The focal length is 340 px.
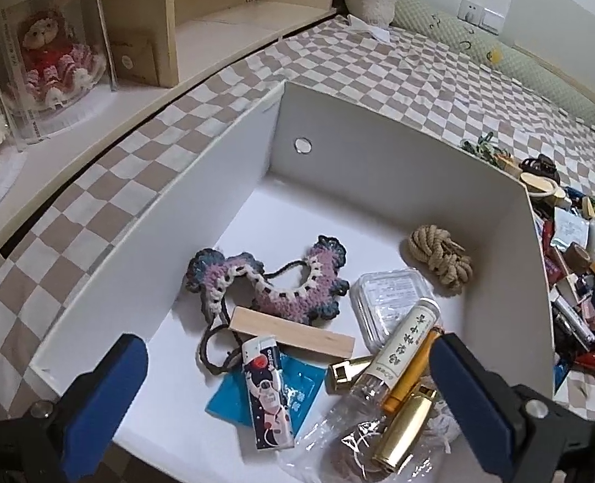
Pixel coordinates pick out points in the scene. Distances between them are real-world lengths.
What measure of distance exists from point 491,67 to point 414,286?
40.69 inches

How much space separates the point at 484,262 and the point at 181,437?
319mm

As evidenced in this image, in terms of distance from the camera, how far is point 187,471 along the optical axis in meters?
0.179

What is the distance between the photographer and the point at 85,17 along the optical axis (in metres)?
0.307

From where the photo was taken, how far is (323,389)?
0.239 metres

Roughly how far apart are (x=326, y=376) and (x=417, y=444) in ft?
0.297

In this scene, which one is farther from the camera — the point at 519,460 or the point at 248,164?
the point at 248,164

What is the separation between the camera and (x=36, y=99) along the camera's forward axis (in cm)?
30.9

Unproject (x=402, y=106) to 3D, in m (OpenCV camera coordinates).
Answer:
(0.200, -0.254, 0.578)

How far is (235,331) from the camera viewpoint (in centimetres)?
23.2

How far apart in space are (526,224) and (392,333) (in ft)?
0.516

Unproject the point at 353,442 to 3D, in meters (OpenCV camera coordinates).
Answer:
(0.039, 0.135, 0.196)

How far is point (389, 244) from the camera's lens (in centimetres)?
34.7

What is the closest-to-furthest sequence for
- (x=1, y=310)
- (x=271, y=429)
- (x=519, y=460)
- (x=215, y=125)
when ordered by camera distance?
(x=519, y=460) → (x=271, y=429) → (x=1, y=310) → (x=215, y=125)

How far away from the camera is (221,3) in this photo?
0.756 meters

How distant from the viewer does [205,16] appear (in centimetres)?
70.8

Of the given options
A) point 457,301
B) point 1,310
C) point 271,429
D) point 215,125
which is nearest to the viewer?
point 271,429

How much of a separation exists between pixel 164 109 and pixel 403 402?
0.463 meters

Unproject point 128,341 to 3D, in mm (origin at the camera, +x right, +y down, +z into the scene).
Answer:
(-55, 33, 96)

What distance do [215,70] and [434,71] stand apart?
22.52 inches

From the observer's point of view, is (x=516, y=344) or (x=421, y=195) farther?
(x=421, y=195)

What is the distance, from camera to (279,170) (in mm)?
375

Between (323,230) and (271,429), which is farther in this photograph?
(323,230)
